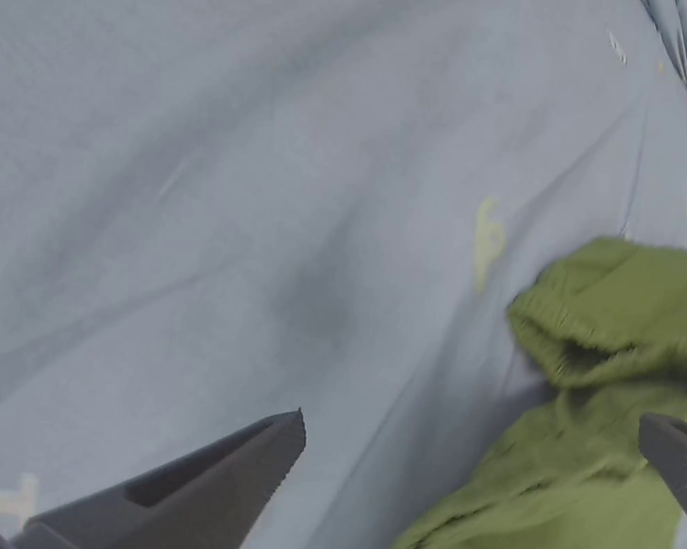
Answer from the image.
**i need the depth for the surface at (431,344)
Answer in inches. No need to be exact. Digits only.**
6

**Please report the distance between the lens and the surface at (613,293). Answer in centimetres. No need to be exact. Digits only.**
19

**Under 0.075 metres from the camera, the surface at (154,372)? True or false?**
false

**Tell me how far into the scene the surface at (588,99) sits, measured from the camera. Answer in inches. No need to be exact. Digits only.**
9

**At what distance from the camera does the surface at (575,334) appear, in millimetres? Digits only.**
166

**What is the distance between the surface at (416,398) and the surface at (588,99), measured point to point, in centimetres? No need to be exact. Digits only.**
28

